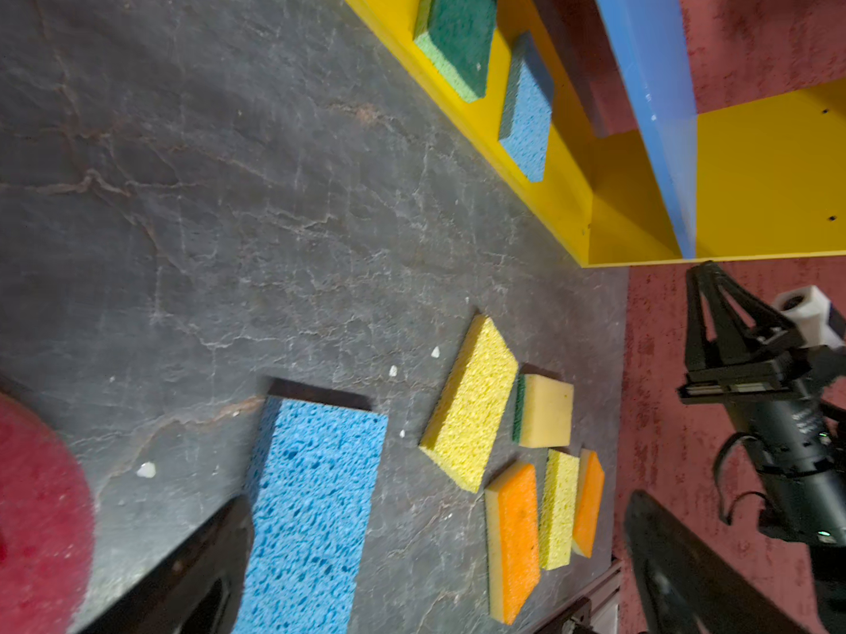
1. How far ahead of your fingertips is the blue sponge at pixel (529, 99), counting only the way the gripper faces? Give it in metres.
About 0.365 metres.
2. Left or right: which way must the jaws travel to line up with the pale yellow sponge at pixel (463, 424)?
Right, that's it.
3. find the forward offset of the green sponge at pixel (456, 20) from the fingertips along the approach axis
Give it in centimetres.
Roughly 27.3 centimetres.
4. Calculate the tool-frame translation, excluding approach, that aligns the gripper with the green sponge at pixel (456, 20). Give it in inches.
Move the gripper 0.7 inches right and 5.0 inches up.
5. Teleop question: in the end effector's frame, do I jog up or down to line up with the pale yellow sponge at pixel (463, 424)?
The gripper should go down.
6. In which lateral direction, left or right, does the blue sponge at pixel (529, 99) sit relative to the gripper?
It's right for the blue sponge at pixel (529, 99).
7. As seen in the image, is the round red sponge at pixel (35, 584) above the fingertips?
No.
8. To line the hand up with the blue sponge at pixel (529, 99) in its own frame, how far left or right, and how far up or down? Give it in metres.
In the tool frame, pointing the fingers straight at the blue sponge at pixel (529, 99) calls for a shift of 0.096 metres right and 0.077 metres up.
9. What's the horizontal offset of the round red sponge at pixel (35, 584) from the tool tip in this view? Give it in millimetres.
My estimate is 111 millimetres left.
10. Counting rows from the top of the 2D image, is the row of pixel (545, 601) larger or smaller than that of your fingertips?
The row number is larger for pixel (545, 601).
